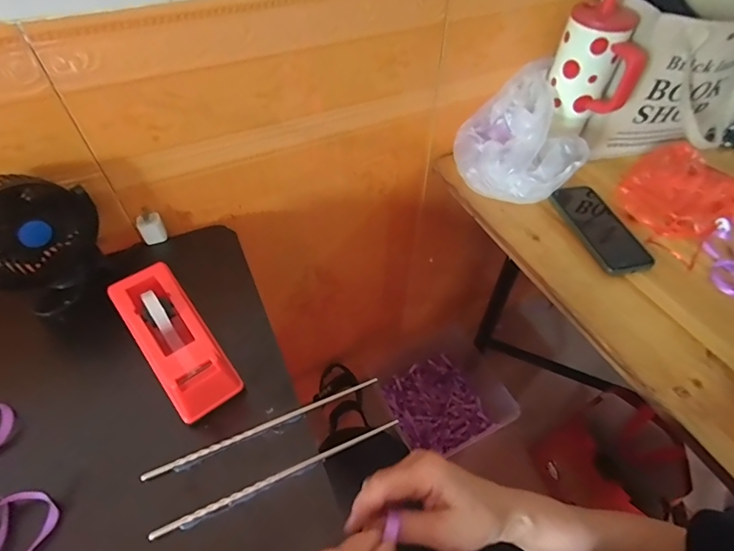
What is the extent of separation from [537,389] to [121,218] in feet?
3.404

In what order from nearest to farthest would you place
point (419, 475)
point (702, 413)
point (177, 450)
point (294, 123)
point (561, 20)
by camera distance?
point (419, 475) → point (177, 450) → point (702, 413) → point (294, 123) → point (561, 20)

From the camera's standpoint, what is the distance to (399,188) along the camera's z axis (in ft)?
2.381

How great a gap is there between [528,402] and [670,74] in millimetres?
822

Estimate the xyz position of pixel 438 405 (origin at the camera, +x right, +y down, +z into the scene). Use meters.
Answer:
(0.197, 0.358, 1.163)

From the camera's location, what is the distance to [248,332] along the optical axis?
668 millimetres

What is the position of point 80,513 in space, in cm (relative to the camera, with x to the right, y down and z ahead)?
(-24.2, 20.2, 37.1)

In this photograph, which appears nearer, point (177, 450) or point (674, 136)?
point (177, 450)

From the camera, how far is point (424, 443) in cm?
109.2

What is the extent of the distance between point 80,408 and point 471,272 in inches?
34.75

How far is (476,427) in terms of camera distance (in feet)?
3.797

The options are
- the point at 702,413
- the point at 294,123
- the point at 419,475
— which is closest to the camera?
the point at 419,475

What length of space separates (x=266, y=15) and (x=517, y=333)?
1.171 metres

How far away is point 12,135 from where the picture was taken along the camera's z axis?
438mm

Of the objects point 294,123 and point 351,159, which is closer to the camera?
point 294,123

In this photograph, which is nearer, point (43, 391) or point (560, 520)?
point (560, 520)

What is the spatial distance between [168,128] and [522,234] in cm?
48.0

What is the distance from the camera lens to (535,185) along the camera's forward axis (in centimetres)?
59.8

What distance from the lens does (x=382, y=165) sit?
669mm

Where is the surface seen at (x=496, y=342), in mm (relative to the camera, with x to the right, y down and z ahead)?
(359, 185, 1165)

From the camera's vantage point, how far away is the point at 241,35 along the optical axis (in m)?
0.455

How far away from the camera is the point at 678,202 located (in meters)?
0.639

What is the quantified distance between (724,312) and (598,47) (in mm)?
387
